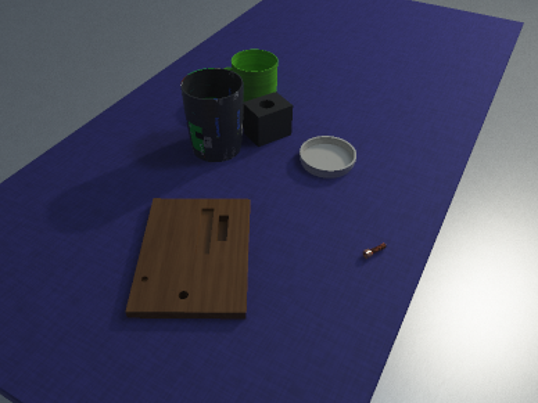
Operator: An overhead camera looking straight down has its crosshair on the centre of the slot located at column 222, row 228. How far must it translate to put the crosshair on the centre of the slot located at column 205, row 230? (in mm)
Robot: 26 millimeters
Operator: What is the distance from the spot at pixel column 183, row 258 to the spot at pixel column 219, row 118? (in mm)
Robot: 239 millimeters
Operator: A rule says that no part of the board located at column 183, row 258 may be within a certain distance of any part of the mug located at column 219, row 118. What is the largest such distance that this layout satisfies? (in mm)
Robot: 104 millimeters
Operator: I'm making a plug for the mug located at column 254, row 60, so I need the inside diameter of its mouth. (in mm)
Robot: 88 millimeters
